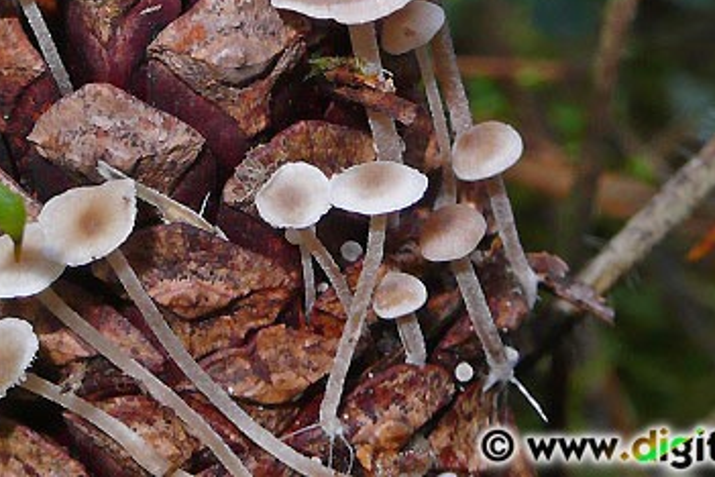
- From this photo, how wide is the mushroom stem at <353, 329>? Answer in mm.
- Approximately 1 mm.
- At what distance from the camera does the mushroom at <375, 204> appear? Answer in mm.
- Approximately 98 mm.
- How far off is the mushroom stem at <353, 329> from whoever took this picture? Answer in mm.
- Approximately 104 mm.
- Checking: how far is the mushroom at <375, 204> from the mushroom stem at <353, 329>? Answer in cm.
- Approximately 1.0 cm.
